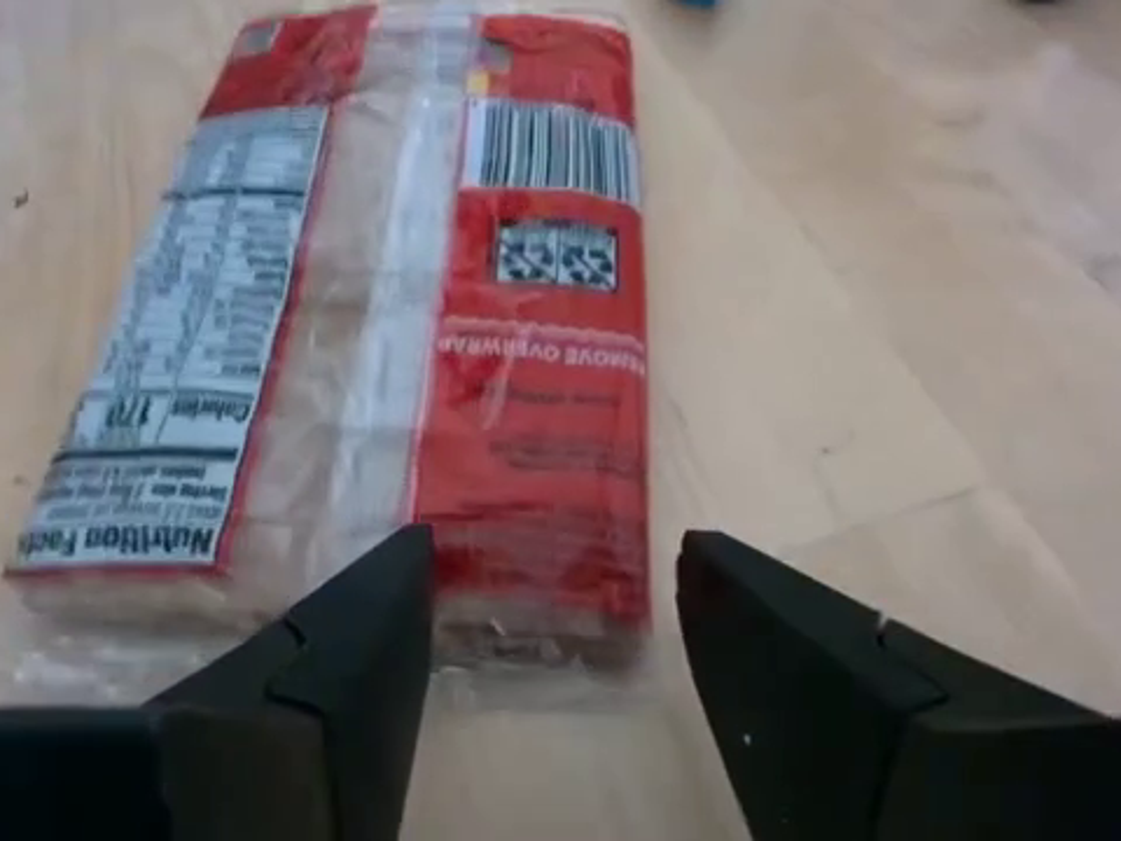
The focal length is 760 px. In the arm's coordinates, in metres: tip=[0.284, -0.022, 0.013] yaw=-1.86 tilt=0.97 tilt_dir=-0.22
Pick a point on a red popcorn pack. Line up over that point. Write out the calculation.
Red popcorn pack: pixel (370, 374)
Where the gripper would land: (552, 554)
Gap right in the picture ≈ -0.029 m
Gap up in the picture ≈ 0.032 m
Picture right, in the arm's axes = (cos(yaw), sin(yaw)) = (cos(-1.86), sin(-1.86)) = (-0.285, -0.958)
Picture up, in the arm's axes = (-sin(yaw), cos(yaw)) = (0.958, -0.285)
Move = gap right × picture right + gap up × picture up = -0.029 × (-0.285, -0.958) + 0.032 × (0.958, -0.285) = (0.039, 0.019) m
Target = tip + move = (0.284, -0.022) + (0.039, 0.019) = (0.323, -0.003) m
Distance to move = √(0.039² + 0.019²) = 0.043 m
Lined up to begin with (within 0.02 m)? 0.043 ≥ 0.02, so no
